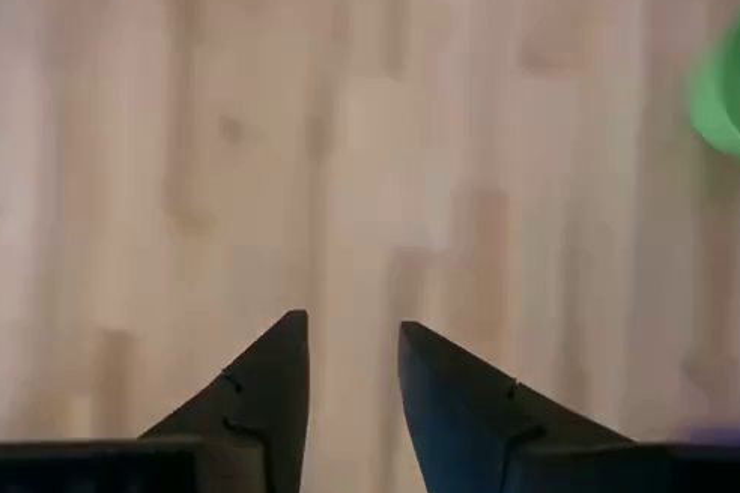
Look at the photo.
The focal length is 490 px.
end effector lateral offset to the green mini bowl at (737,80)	0.270 m right
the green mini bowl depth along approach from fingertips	0.241 m
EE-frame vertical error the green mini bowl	0.055 m up
